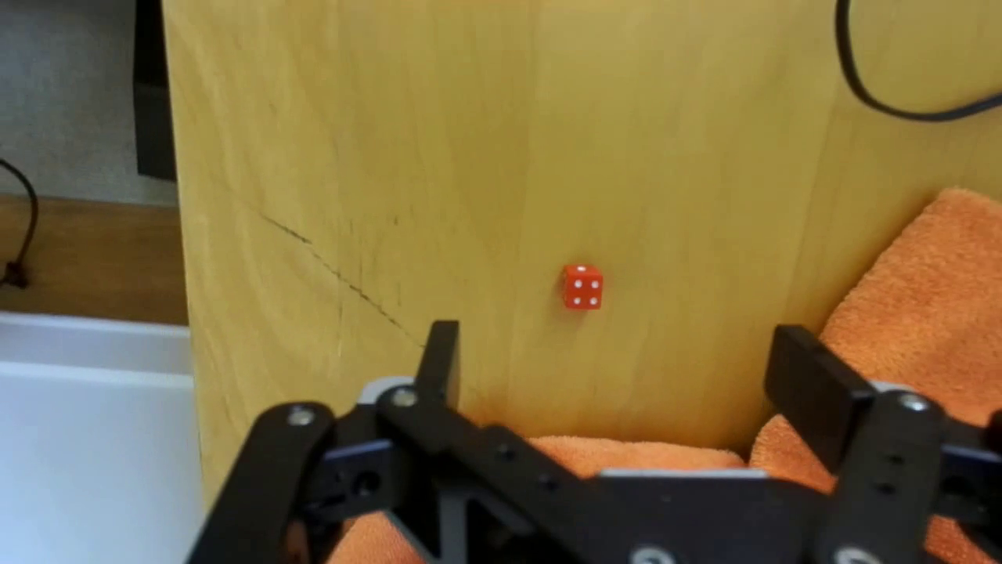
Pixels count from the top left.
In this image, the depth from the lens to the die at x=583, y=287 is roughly 25.1 centimetres.
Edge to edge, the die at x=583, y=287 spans 1.8 centimetres.
